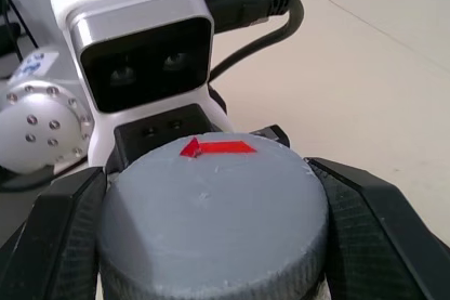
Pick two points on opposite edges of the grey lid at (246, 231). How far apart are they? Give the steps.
Actual size: about 4.4 cm
Opposite edges: (100, 231), (326, 231)
Size in pixels = 326 - 100 = 226 px
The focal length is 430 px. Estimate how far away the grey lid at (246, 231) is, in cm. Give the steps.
Distance = focal length * actual size / size in pixels = 430 * 4.4 / 226 = 8.4 cm
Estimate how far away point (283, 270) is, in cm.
7.1
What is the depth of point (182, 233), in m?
0.080
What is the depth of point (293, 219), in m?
0.078
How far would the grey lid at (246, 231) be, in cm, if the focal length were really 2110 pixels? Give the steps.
Distance = focal length * actual size / size in pixels = 2110 * 4.4 / 226 = 41.1 cm
